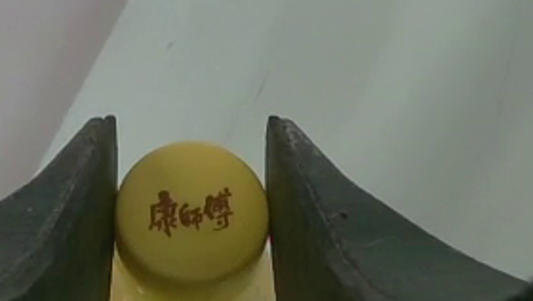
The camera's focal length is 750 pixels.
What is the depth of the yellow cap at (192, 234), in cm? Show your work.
Real span ~ 2.7 cm
Edge pixels: (192, 141), (192, 286)
Span in pixels = 286 - 141 = 145 px
Depth = focal length * real span / span in pixels = 750 * 2.7 / 145 = 14.0 cm
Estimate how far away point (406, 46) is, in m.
0.561
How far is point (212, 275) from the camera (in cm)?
13.1
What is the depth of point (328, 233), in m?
0.089
